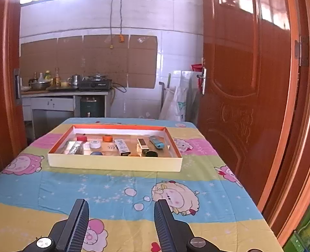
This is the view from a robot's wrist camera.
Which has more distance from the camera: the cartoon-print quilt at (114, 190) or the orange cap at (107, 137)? the orange cap
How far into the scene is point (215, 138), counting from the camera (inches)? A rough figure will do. 44 in
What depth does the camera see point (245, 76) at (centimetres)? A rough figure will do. 80 cm
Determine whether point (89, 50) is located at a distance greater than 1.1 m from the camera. yes
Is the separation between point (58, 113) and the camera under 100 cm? no
